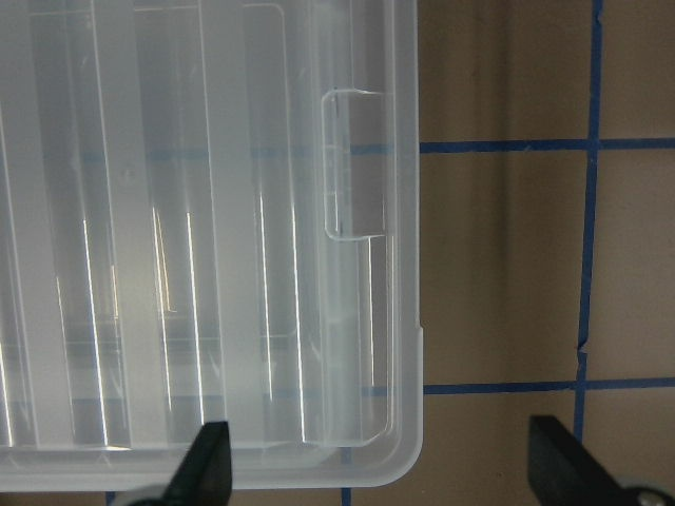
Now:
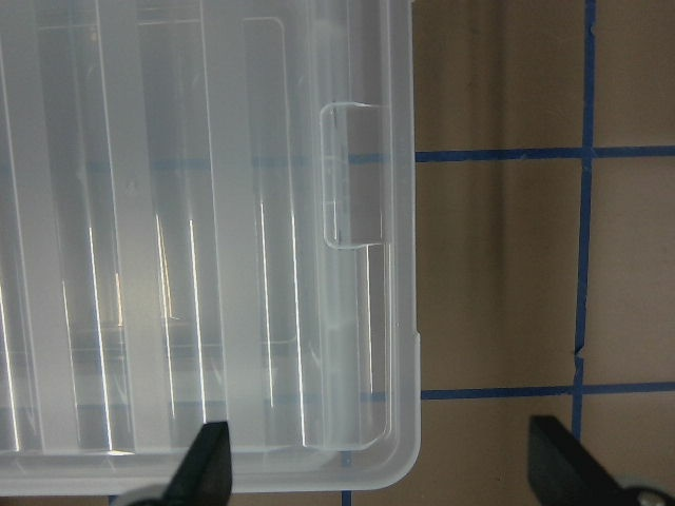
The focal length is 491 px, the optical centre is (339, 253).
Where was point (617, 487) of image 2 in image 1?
on the gripper
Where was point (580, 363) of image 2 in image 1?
[583, 358]
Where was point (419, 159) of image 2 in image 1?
[422, 150]
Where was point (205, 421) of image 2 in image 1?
[203, 416]
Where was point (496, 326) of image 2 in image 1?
[498, 320]
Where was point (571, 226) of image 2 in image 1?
[575, 219]
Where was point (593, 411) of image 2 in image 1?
[595, 407]
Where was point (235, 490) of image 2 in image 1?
[235, 487]
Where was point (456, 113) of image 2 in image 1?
[459, 103]
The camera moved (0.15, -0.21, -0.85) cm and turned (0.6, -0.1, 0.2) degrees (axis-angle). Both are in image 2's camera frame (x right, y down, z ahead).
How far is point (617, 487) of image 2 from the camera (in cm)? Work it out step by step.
In image 1: it moves with the camera, so can't triangulate
Depth: about 11.0 cm
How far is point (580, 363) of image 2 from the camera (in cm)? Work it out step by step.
In image 1: (583, 358)
Lens distortion: small
Corrected for the turn = (583, 358) rotated by (-0.6, 0.1, -0.2) degrees = (585, 363)
Parallax in x = 585 - 580 = 5 px, too small to triangulate
Depth: about 50.0 cm
